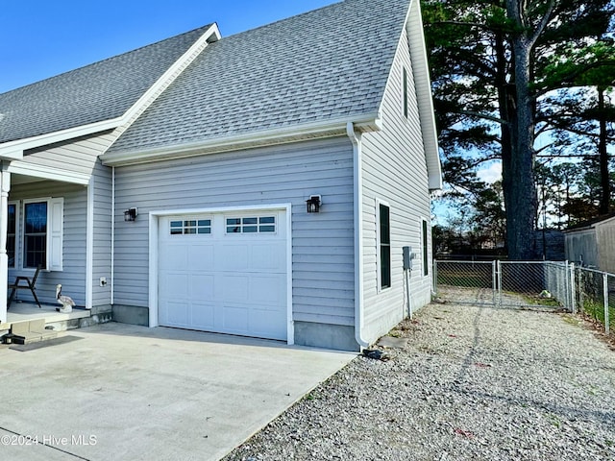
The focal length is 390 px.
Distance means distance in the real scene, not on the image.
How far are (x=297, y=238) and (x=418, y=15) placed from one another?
20.7ft

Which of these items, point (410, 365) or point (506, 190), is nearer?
point (410, 365)

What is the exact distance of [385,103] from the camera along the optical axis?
22.2 feet

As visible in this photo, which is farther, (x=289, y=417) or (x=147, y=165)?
(x=147, y=165)

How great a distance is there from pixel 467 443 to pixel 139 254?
618 centimetres

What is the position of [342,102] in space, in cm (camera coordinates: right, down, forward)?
(51, -186, 571)

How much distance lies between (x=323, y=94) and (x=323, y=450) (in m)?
4.93

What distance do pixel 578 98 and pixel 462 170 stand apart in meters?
5.89

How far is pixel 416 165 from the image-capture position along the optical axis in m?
10.0

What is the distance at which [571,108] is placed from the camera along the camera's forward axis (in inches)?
728

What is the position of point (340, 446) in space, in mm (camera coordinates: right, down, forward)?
(246, 1603, 2932)

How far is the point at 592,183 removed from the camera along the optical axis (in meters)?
24.9

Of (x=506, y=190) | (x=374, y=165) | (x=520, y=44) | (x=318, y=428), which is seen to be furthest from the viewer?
(x=506, y=190)

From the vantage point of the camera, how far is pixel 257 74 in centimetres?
772

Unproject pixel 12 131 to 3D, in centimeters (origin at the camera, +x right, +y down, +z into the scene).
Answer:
(-592, -200, 793)

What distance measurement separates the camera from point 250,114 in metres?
6.47

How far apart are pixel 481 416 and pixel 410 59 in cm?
840

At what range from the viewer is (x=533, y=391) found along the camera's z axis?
4094mm

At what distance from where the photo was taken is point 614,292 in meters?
12.5

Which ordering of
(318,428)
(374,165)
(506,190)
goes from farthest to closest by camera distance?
1. (506,190)
2. (374,165)
3. (318,428)

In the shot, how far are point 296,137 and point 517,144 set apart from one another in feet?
45.1

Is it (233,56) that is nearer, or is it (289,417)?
(289,417)

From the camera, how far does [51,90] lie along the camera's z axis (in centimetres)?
1076
